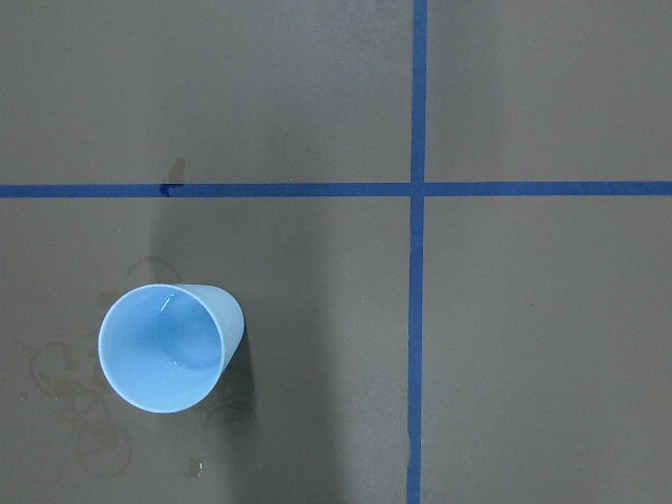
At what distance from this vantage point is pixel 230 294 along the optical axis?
0.366 m

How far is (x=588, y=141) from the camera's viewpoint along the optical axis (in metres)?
0.340

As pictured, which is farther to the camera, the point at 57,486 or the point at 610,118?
the point at 57,486

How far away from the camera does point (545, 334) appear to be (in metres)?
0.348

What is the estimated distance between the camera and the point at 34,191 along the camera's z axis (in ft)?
1.224

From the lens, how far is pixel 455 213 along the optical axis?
35.0 centimetres

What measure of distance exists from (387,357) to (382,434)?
2.28 inches

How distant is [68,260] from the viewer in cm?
37.4

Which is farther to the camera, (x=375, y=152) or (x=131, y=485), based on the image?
(x=131, y=485)

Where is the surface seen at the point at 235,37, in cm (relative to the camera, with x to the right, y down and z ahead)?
(-7.4, -15.7, 35.7)

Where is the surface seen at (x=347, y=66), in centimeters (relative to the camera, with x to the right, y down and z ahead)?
(0.8, -13.3, 35.1)

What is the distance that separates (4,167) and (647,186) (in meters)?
0.477

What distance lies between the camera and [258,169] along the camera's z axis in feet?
1.179

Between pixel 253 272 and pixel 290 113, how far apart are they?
12.0 centimetres

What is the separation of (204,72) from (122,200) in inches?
4.49

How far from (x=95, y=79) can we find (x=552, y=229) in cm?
35.6

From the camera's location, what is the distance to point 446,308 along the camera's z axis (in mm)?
353

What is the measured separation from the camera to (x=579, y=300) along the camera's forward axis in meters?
0.345

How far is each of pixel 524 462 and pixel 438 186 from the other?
211 millimetres

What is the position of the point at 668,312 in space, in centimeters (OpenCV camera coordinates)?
(23.5, 4.4, 34.1)
